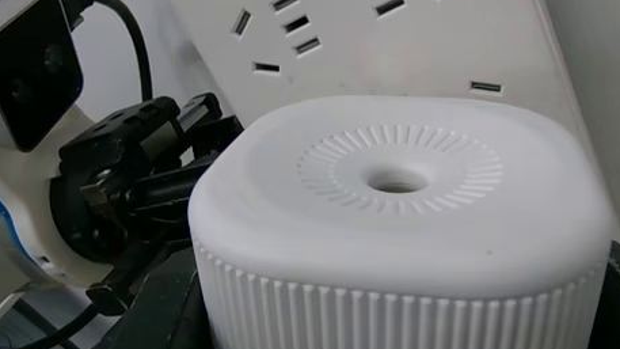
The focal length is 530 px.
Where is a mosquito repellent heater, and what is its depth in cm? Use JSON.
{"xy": [402, 285], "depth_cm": 5.8}
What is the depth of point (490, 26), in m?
0.123
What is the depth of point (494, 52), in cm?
12.6
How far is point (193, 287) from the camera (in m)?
0.075
